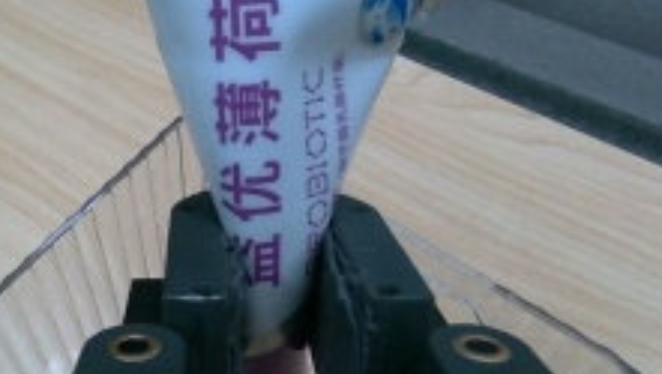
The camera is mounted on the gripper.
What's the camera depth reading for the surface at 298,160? 8.4 cm
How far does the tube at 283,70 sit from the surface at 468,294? 8.1 cm
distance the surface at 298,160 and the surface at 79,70 28.2 cm
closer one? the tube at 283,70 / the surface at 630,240 The tube at 283,70
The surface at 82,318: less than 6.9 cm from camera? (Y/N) N
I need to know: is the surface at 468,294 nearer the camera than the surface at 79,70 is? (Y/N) Y
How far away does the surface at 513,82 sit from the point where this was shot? 133.2 cm
